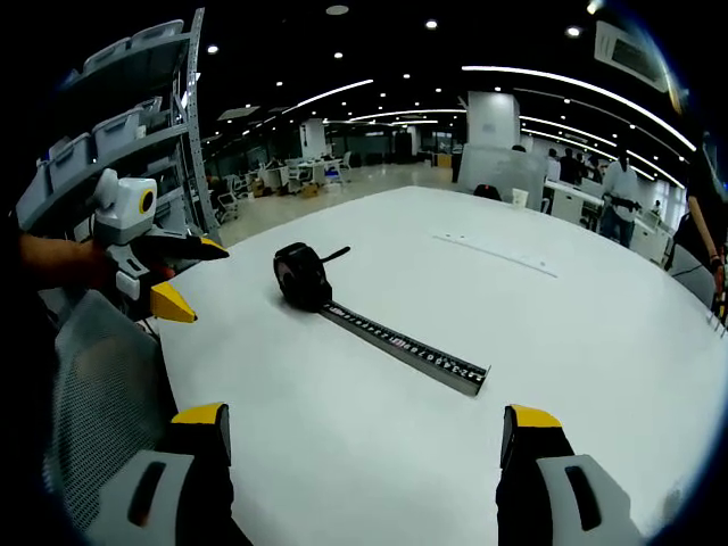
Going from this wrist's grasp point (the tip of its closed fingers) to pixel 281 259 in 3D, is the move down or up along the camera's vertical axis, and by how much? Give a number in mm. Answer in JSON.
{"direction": "up", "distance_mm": 103}

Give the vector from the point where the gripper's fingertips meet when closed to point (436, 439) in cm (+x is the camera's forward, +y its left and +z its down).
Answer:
(4.6, -5.5, 6.7)

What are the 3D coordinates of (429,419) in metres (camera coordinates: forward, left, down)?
(0.189, -0.056, 0.117)

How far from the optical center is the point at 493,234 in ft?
1.73

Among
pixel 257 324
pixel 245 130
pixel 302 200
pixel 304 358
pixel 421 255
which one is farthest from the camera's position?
pixel 245 130

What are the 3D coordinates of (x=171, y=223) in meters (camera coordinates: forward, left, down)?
(0.858, 0.960, -0.324)

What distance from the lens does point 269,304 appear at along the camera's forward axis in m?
0.36

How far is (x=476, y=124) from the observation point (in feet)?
11.57

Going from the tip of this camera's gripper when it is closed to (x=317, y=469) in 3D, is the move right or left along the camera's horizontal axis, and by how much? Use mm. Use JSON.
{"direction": "left", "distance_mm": 44}

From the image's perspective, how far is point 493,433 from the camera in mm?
166

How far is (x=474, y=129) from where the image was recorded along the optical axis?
3.59 m

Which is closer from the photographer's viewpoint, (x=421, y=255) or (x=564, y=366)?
(x=564, y=366)

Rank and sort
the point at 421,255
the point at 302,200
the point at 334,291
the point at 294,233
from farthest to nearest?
1. the point at 302,200
2. the point at 294,233
3. the point at 421,255
4. the point at 334,291

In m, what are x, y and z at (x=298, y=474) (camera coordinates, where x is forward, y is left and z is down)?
(0.149, 0.056, 0.153)

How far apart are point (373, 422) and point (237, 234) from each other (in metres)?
3.47

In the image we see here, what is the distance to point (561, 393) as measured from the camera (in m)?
0.18

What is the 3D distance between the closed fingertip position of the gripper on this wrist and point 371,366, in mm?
122

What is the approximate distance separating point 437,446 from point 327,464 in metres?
0.09

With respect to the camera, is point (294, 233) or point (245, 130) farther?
point (245, 130)

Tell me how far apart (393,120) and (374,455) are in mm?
6471

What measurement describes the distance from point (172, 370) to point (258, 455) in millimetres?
195

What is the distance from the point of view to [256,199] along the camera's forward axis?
4.75 metres

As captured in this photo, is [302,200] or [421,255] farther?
[302,200]

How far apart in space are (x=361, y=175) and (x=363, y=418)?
5340 millimetres

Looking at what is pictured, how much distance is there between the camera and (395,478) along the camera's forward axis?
14.6cm

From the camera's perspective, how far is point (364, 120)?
16.215ft

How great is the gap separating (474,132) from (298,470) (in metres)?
5.20
